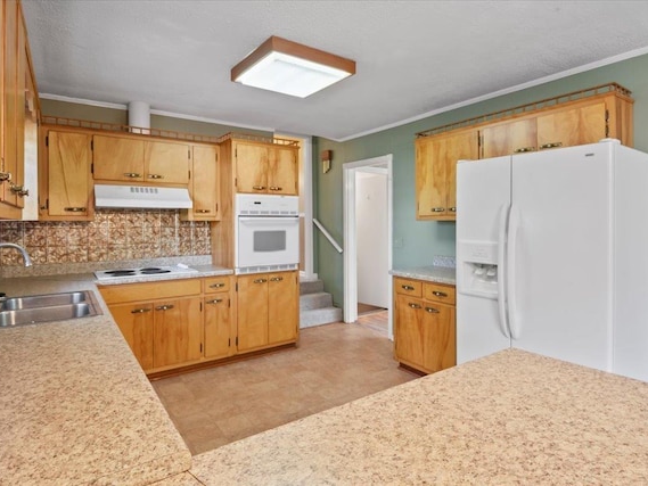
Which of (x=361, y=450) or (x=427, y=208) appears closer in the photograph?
(x=361, y=450)

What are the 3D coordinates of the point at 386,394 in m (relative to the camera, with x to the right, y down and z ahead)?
(0.15, 0.36, 0.95)

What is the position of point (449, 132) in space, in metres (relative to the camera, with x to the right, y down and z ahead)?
(1.05, -0.92, 3.32)

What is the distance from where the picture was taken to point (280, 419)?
2.67 m

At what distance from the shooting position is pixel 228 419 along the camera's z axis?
2689mm

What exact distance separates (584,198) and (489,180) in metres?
0.60

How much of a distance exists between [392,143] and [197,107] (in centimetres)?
207

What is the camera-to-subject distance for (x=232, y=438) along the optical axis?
7.98ft

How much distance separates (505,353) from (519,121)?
216 centimetres

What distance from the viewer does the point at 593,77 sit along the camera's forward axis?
110 inches

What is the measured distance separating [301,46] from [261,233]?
1.86 metres

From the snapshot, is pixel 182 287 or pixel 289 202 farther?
pixel 289 202

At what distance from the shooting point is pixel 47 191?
3.18 m

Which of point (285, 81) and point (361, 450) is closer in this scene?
point (361, 450)

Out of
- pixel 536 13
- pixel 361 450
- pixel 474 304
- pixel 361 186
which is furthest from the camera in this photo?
pixel 361 186

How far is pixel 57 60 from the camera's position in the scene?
277 centimetres

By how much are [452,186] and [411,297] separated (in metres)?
1.00

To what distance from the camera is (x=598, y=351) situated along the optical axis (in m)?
2.10

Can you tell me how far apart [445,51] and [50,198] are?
3.18m

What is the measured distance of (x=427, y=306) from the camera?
325 centimetres

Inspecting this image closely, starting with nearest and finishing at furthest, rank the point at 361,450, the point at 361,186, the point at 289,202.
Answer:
the point at 361,450, the point at 289,202, the point at 361,186

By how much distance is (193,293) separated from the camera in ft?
11.5

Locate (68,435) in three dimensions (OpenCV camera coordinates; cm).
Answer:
(-52, 39, 81)
